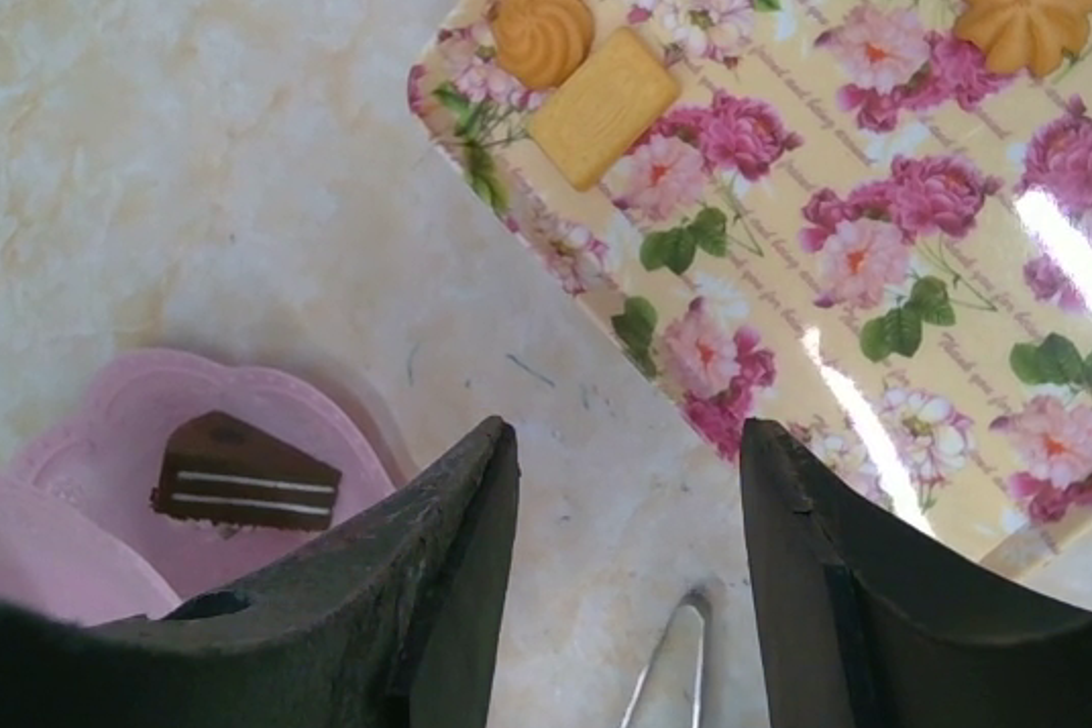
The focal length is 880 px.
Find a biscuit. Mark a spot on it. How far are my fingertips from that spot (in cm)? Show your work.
Where the fingertips would meet: at (632, 433), depth ≈ 14.9 cm
Biscuit: at (616, 96), depth ≈ 33.0 cm
Forward = object depth − fingertip depth = 33.0 − 14.9 = 18.1 cm
Right of the fingertips ≈ -1.1 cm
Down from the fingertips ≈ -10.1 cm
Total distance = √(forward² + right² + down²) = √(18.1² + (-1.1)² + (-10.1)²) = 20.8 cm
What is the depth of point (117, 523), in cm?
42.1
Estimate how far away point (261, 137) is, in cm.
39.3
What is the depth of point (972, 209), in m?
0.303
